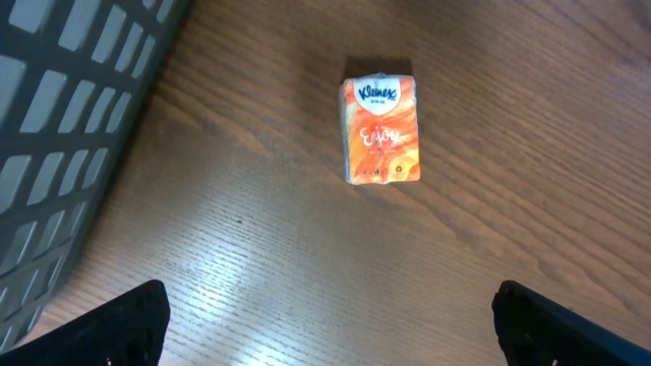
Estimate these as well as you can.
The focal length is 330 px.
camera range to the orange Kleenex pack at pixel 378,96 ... 22.9 centimeters.
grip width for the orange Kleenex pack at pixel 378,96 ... 5.3 centimeters.
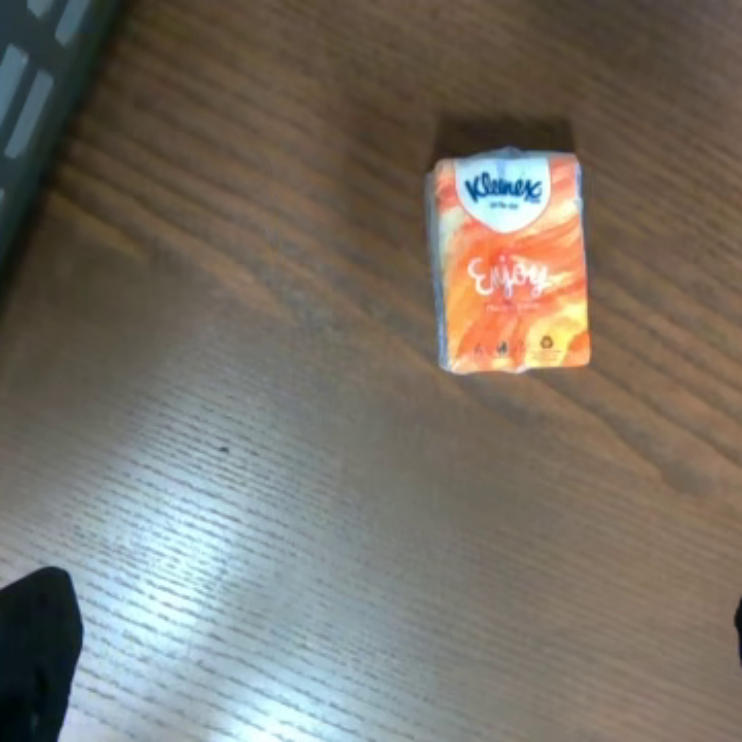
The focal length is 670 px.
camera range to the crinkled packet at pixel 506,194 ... 23.1 centimeters.
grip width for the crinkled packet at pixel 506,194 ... 5.5 centimeters.
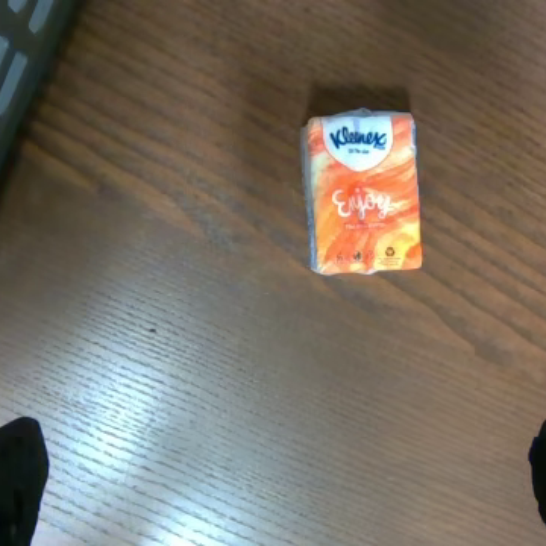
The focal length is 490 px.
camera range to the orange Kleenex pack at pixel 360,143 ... 22.9 centimeters.
